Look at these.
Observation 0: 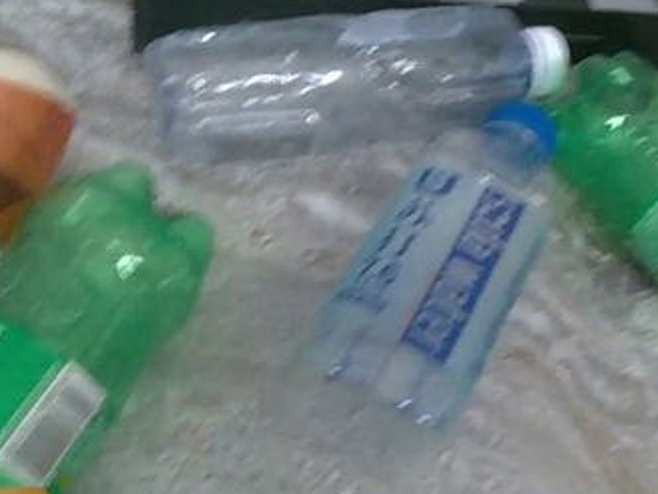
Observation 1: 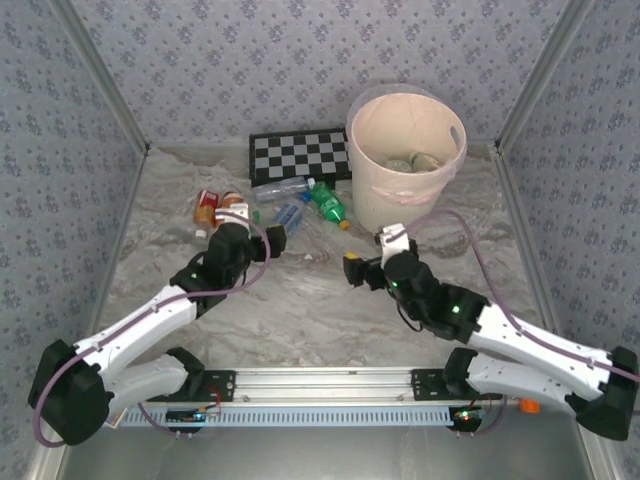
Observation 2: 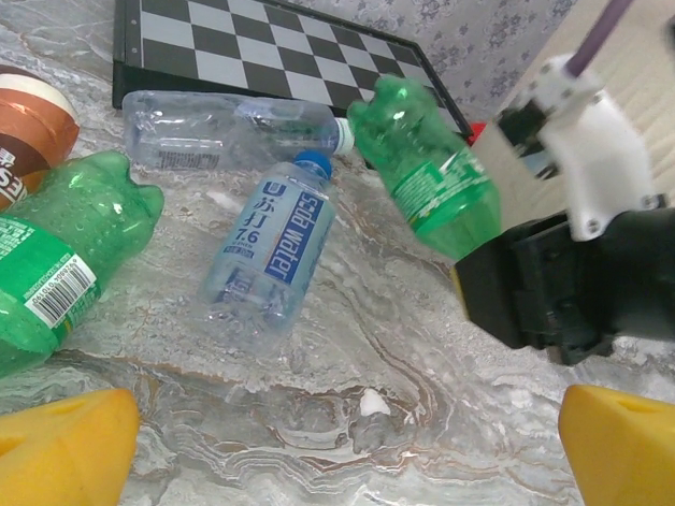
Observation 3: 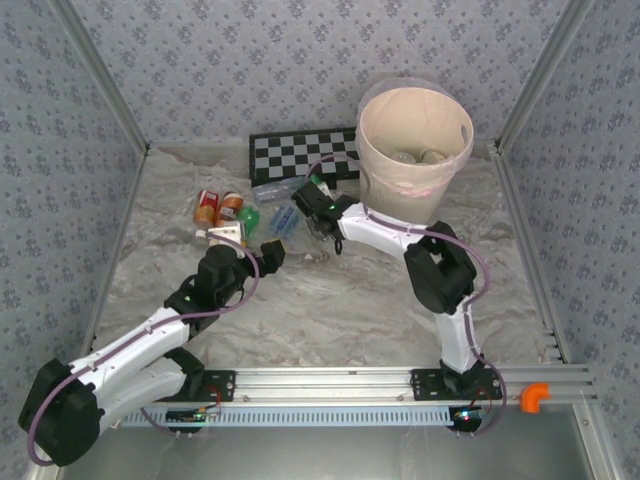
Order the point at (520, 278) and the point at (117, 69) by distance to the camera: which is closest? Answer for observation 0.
the point at (520, 278)
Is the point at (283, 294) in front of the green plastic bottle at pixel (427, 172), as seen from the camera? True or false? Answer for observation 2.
true
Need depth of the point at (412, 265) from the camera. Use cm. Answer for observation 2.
36.4 centimeters
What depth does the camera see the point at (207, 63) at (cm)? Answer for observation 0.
30.3 centimeters
